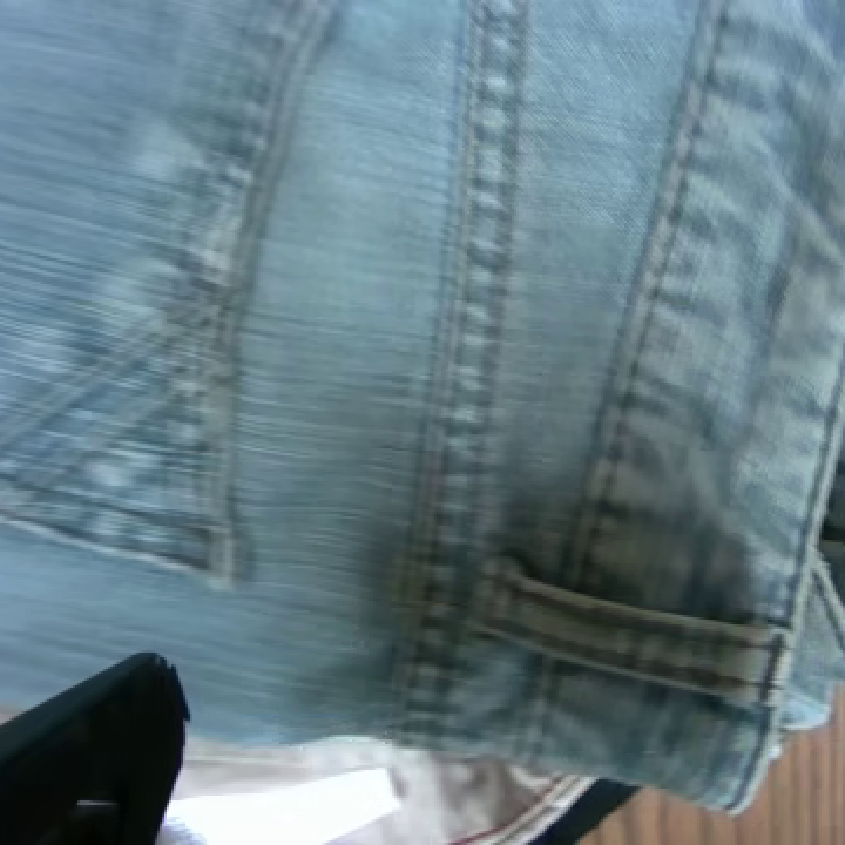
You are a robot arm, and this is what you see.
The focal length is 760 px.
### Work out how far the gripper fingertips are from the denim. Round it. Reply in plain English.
0.07 m in a straight line.

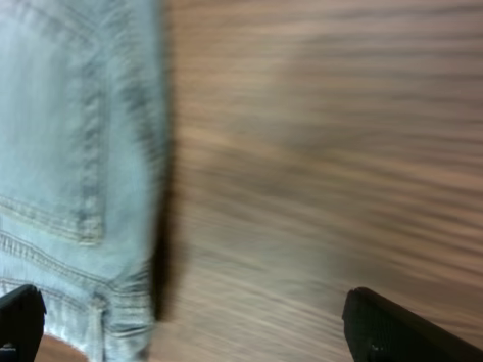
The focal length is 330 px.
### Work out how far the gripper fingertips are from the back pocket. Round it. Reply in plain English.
0.18 m in a straight line.

